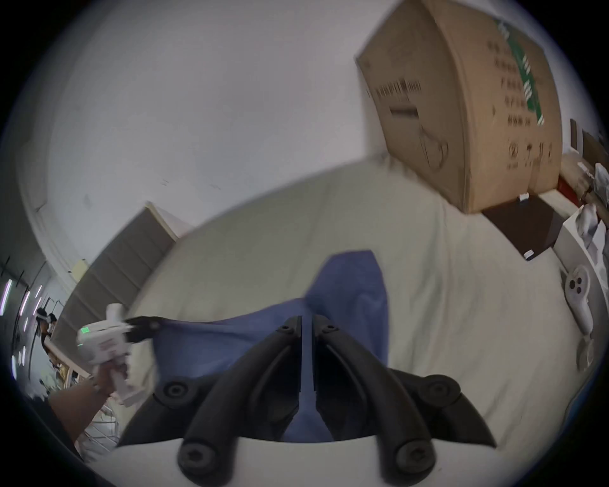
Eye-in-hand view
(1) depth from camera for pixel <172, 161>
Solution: That's 81.3 centimetres.
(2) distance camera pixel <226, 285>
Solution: About 43.2 centimetres from the camera.
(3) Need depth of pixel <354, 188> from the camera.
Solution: Somewhere near 55.6 centimetres.
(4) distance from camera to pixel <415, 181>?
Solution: Somewhere near 45.0 centimetres.
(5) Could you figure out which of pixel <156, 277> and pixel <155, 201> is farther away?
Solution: That would be pixel <155, 201>.
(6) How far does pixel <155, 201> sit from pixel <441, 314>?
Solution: They're about 153.9 centimetres apart.
